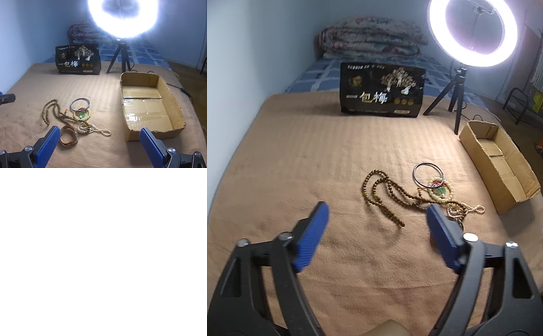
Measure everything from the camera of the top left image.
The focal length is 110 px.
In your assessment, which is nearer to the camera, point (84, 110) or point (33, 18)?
point (84, 110)

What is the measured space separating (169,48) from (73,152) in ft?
6.342

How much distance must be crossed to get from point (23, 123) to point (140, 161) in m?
0.399

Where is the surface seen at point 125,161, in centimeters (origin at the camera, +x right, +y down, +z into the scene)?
(5.6, 18.3, 20.3)

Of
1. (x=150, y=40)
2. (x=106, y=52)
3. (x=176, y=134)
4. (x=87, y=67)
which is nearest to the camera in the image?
(x=176, y=134)

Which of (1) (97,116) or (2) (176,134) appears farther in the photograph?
(1) (97,116)

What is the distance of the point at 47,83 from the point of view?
1.614 ft

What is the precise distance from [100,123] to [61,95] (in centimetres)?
21.4

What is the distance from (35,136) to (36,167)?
284 millimetres

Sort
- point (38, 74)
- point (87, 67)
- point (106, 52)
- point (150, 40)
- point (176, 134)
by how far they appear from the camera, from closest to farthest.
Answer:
1. point (176, 134)
2. point (87, 67)
3. point (38, 74)
4. point (106, 52)
5. point (150, 40)

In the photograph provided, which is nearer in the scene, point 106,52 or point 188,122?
point 188,122

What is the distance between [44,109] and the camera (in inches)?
13.59

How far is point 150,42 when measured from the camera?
129.7 centimetres

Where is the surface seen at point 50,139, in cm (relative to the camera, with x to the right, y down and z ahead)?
(-4.7, 4.7, 7.6)

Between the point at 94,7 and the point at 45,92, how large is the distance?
422 mm

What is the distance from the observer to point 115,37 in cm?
42.7

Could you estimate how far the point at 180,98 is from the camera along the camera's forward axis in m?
0.376

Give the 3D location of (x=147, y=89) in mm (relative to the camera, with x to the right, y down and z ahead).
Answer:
(184, 20, 417)

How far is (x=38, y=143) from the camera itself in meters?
0.067

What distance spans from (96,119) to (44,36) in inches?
34.69

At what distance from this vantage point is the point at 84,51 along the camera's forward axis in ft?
1.635

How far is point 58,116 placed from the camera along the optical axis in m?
0.319

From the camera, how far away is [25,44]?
22.99 inches
